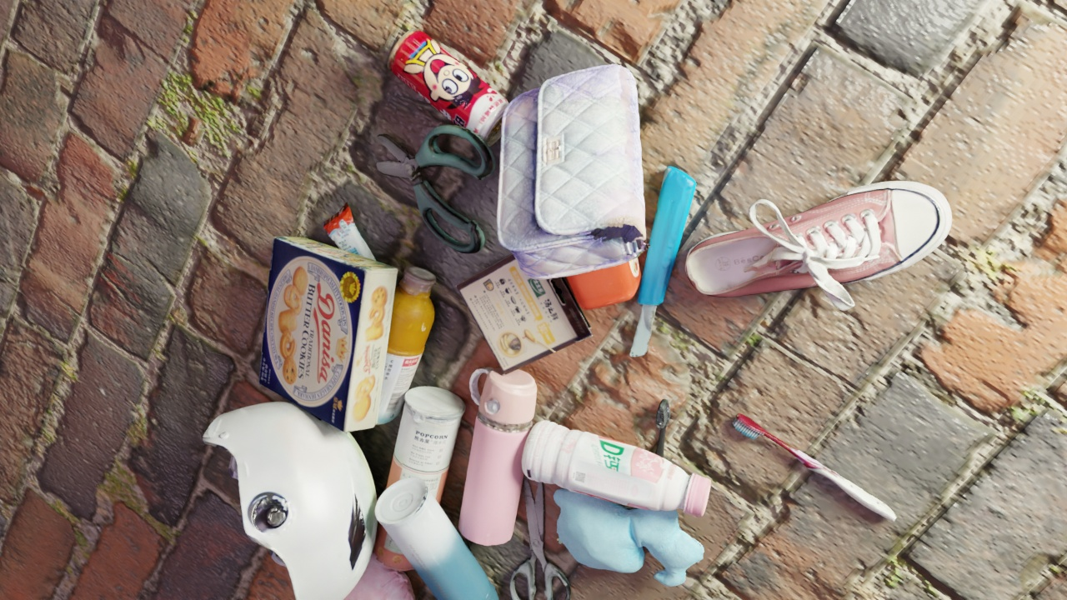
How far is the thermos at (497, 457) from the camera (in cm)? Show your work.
Edge pixels: (503, 374), (491, 545)
Real span parallel to the image plane ≈ 19.7 cm
Span in the image = √((503 − 491)² + (545 − 374)²) = 171 px
Focal length ≈ 760 px
Distance from the camera = focal length × real span / span in the image = 760 × 19.7 / 171 = 87.6 cm
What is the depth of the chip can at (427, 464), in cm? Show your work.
Edge pixels: (438, 387), (392, 569)
Real span parallel to the image plane ≈ 22.1 cm
Span in the image = √((438 − 392)² + (569 − 387)²) = 188 px
Distance from the camera = focal length × real span / span in the image = 760 × 22.1 / 188 = 89.3 cm
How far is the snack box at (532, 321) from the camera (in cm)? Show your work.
Edge pixels: (501, 260), (551, 353)
Real span parallel to the image plane ≈ 11.3 cm
Span in the image = √((551 − 501)² + (353 − 260)²) = 106 px
Distance from the camera = focal length × real span / span in the image = 760 × 11.3 / 106 = 81.0 cm
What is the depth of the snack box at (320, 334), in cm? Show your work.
Edge pixels: (336, 247), (314, 416)
Real span parallel to the image plane ≈ 19.1 cm
Span in the image = √((336 − 314)² + (416 − 247)²) = 170 px
Distance from the camera = focal length × real span / span in the image = 760 × 19.1 / 170 = 85.4 cm
